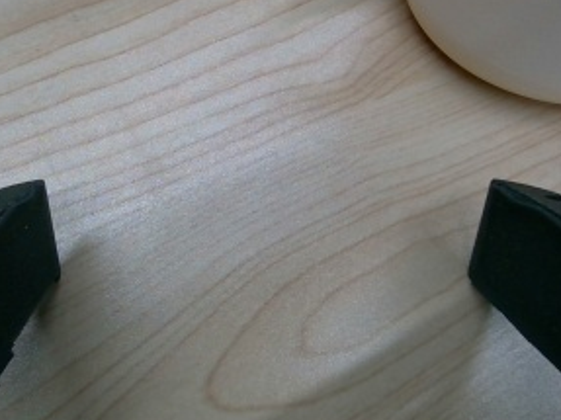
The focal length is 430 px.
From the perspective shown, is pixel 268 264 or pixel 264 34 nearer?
pixel 268 264

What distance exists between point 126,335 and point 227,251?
2.9 cm

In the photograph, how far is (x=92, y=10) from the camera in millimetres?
119

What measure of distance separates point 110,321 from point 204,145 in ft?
0.157

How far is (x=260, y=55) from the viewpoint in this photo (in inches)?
4.69

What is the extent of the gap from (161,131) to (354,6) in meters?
0.071

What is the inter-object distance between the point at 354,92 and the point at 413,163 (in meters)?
0.025

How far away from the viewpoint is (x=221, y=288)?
0.309ft

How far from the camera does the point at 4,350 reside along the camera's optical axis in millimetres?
63

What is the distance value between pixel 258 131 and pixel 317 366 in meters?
0.058

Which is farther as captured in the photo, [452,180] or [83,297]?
[452,180]

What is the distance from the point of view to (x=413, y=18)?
0.428 feet

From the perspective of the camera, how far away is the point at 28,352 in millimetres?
84

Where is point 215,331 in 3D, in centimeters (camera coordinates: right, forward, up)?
(-1.4, 9.1, -2.6)

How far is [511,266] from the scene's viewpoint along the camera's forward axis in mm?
82

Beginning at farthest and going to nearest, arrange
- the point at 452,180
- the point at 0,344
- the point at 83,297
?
the point at 452,180, the point at 83,297, the point at 0,344

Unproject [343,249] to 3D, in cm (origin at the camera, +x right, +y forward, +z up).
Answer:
(1.4, 10.1, -0.9)

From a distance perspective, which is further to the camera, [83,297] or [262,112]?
[262,112]

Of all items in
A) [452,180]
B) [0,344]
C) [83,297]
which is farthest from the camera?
[452,180]

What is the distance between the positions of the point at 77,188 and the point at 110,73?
35mm

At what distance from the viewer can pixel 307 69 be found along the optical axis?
0.119 meters

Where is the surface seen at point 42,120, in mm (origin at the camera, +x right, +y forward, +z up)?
(-62, 104, 23)

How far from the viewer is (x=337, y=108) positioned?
0.379ft
